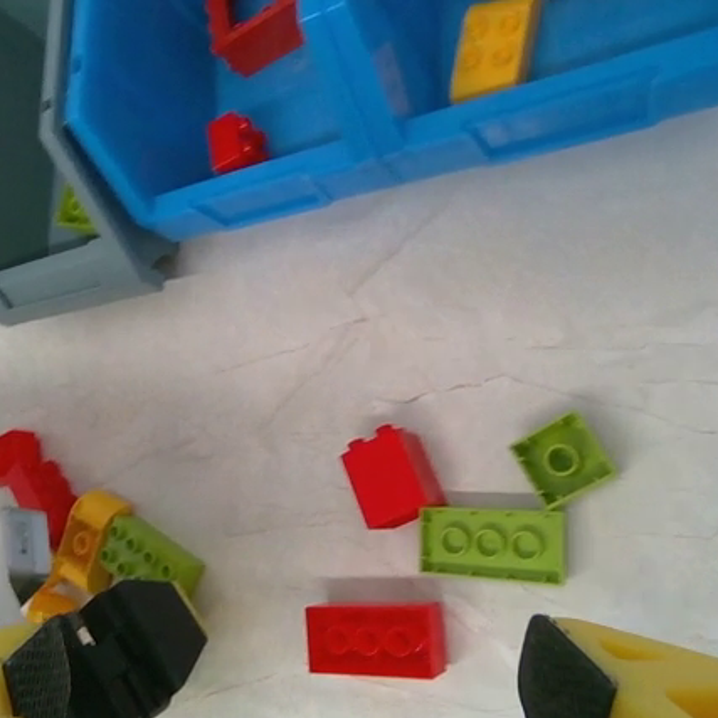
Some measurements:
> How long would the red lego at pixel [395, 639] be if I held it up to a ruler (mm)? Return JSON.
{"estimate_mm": 66}
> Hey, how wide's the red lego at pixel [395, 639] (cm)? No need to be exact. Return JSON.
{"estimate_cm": 3}
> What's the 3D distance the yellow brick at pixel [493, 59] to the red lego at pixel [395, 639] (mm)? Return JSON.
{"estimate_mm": 280}
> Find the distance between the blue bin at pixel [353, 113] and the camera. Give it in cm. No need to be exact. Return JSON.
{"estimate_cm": 29}
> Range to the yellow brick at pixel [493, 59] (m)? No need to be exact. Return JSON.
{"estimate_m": 0.32}
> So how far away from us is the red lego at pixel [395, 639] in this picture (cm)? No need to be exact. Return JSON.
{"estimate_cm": 30}
